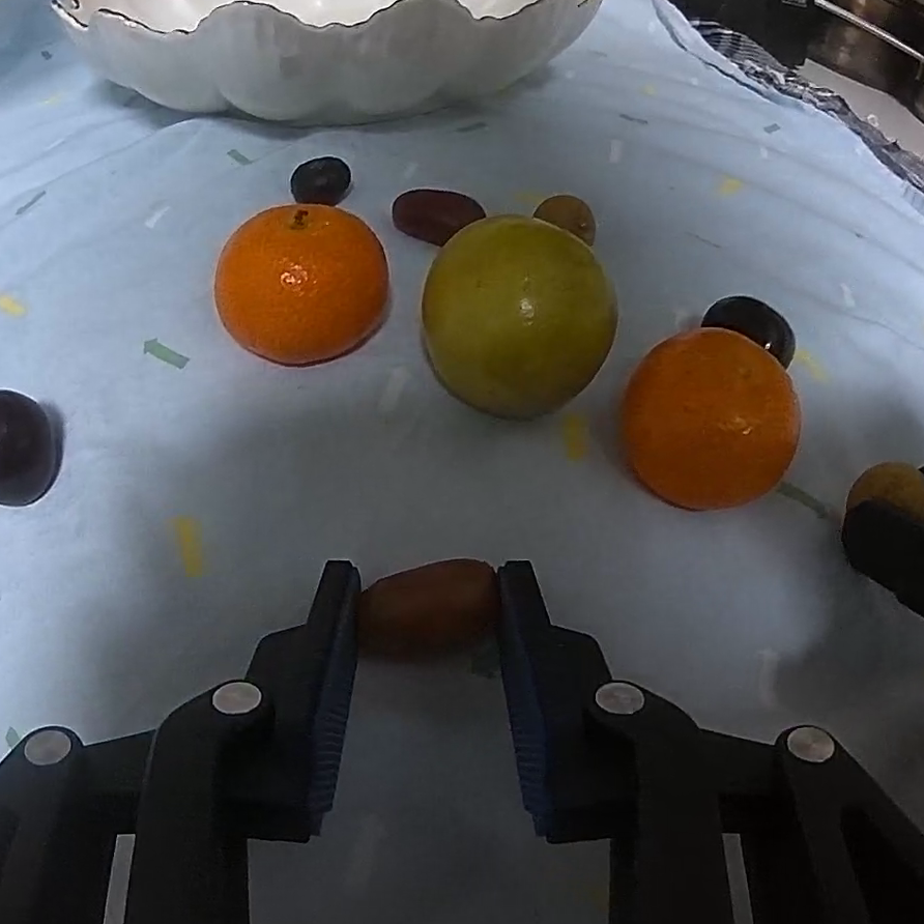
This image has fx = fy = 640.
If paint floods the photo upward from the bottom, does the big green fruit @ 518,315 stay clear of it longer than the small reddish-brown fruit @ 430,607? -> yes
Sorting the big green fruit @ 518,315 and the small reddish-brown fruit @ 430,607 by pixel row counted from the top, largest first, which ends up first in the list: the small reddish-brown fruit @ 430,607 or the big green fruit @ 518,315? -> the small reddish-brown fruit
